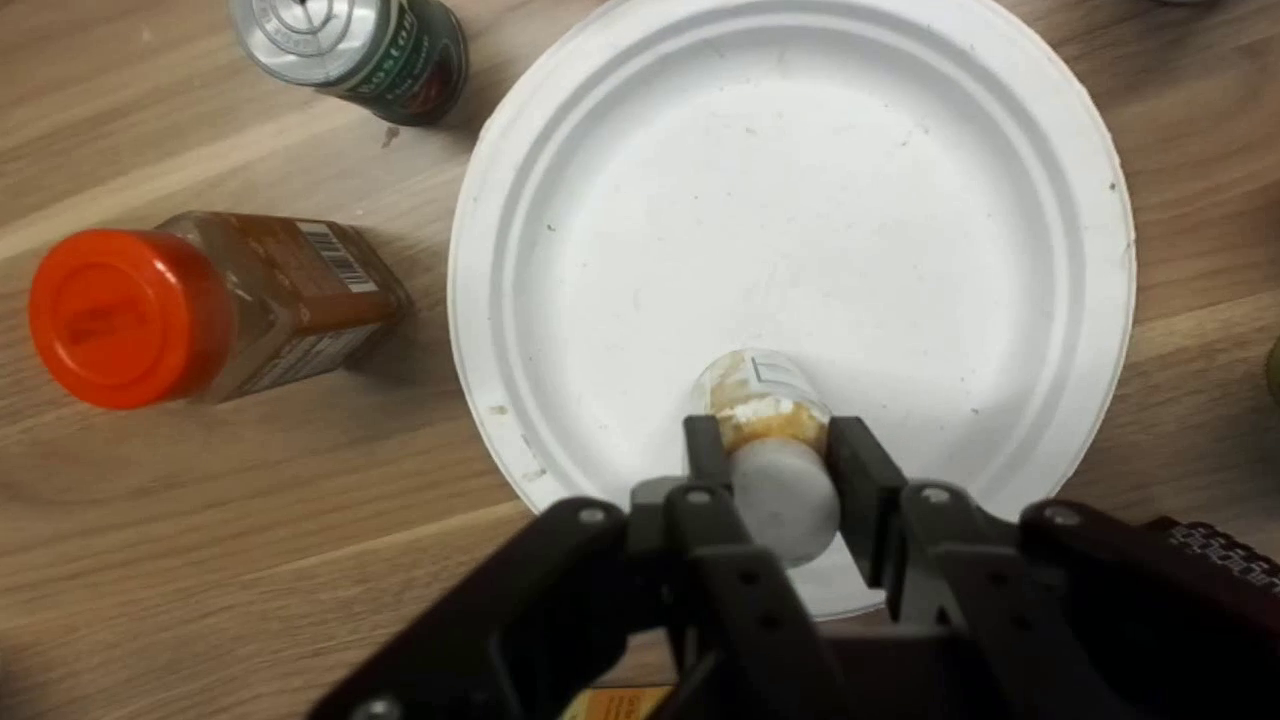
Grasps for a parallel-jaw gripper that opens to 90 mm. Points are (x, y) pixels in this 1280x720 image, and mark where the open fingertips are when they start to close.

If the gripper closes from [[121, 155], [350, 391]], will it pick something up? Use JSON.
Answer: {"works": true}

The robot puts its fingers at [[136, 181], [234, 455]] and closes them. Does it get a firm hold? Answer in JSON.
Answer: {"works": true}

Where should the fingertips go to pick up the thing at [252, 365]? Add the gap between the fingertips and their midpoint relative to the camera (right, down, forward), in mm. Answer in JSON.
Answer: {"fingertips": [[175, 172], [225, 443]], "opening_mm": 75, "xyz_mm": [-122, -15, 201]}

